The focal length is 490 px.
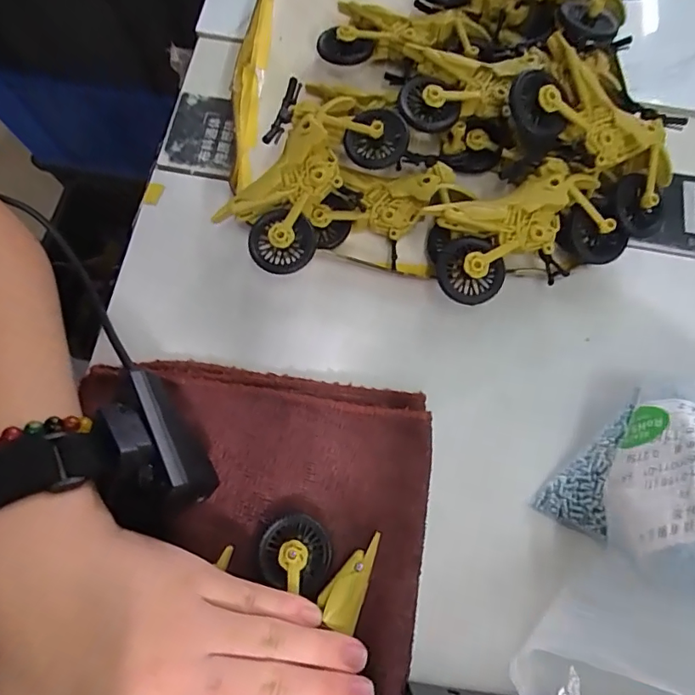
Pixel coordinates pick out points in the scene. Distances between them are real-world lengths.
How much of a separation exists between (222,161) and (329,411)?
180mm

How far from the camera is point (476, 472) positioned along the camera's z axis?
0.272m

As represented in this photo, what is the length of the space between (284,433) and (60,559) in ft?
0.375

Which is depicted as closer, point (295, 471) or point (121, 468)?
point (121, 468)

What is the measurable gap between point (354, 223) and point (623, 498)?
0.202 m

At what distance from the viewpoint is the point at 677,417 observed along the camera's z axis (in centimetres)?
20.7

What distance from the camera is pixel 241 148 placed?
0.316m

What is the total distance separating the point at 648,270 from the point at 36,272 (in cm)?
38.0

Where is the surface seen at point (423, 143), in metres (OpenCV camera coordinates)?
(0.051, -0.137, 0.328)

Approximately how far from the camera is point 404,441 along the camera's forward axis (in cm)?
26.6

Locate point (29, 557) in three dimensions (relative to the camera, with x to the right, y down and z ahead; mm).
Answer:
(-125, 83, 191)

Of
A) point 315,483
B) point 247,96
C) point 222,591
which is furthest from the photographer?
point 247,96

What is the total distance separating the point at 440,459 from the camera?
27.4 centimetres

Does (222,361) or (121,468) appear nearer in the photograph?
(121,468)

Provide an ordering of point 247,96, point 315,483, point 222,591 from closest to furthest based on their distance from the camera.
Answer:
point 222,591, point 315,483, point 247,96

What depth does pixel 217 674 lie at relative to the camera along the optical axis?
201 millimetres

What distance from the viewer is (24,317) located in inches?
10.38

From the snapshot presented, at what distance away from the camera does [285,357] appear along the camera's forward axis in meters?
0.285

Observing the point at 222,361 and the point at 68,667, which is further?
the point at 222,361

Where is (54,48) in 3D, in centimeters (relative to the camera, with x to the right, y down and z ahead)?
(-40.3, -41.2, 67.1)

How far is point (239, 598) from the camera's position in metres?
0.221

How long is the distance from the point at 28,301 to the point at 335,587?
225 millimetres

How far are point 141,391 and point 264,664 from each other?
0.450 ft
